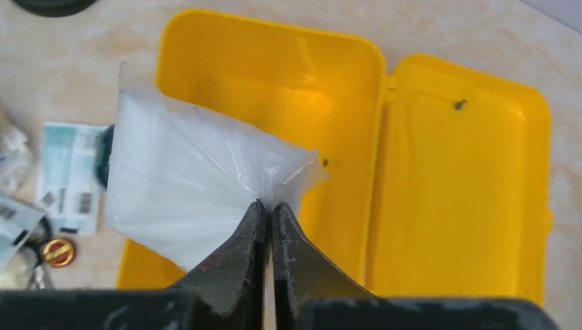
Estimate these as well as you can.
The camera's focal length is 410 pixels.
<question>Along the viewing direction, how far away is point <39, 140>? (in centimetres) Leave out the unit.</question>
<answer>37.7</answer>
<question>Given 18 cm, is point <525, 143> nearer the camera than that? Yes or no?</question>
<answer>no</answer>
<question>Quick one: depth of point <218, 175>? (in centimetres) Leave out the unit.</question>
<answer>16.0</answer>
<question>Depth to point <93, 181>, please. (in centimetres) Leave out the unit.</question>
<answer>37.7</answer>
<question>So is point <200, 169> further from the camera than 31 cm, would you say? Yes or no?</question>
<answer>no</answer>
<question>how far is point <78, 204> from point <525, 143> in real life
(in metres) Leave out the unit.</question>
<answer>0.403</answer>
